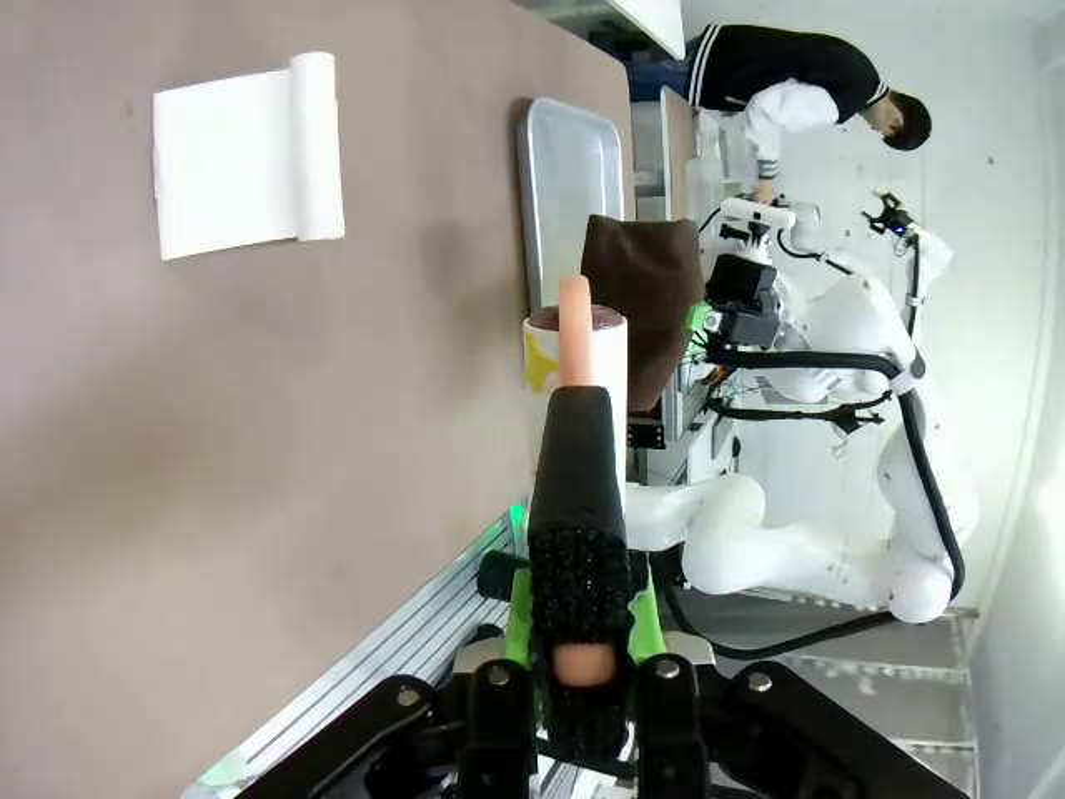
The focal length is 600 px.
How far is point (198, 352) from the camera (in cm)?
33.0
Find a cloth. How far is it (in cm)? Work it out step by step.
Location: (641, 267)
Opposite edges: (642, 222), (642, 410)
Size in pixels = 410 - 222 = 188 px
True size ≈ 15.7 cm
Distance from the camera = focal length * true size / size in pixels = 600 * 15.7 / 188 = 50.1 cm
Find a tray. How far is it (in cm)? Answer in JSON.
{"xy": [568, 145], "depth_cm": 75.4}
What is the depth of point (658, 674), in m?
0.105
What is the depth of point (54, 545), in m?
0.246
